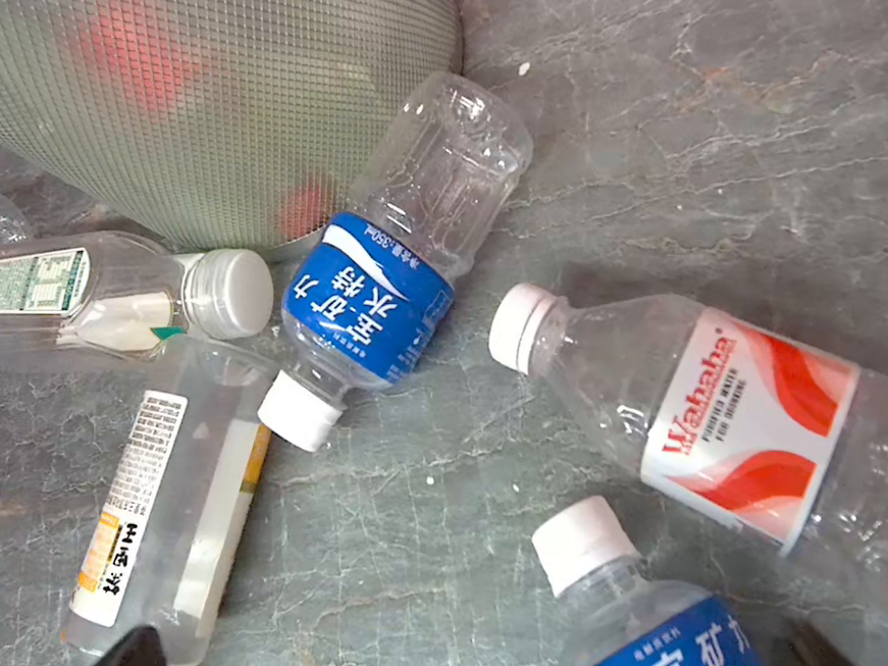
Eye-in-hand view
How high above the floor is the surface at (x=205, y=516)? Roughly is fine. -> About 40mm.
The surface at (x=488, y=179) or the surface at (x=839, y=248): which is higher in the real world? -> The surface at (x=488, y=179).
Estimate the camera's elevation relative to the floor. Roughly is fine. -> About 290mm.
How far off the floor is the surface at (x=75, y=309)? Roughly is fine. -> About 57mm.
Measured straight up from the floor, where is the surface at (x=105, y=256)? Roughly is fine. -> About 56mm.
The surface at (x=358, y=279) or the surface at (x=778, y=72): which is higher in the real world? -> The surface at (x=358, y=279).
